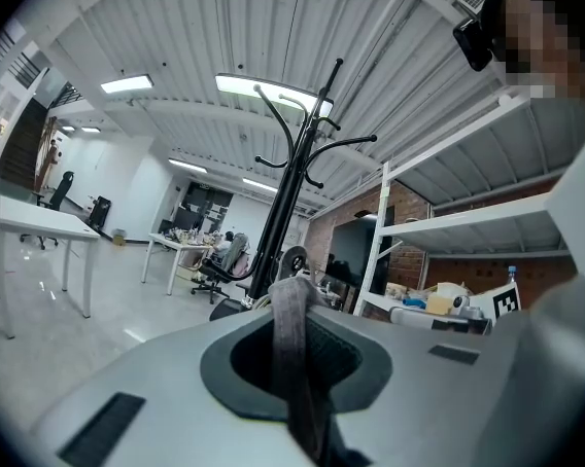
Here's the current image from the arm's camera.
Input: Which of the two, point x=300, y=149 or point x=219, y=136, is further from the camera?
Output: point x=219, y=136
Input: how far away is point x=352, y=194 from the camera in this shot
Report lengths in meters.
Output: 2.81
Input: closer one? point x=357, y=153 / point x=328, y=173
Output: point x=357, y=153
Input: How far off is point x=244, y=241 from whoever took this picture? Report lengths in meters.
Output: 2.39
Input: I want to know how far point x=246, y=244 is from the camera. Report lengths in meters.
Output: 2.42
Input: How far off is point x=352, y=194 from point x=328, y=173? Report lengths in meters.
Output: 0.67
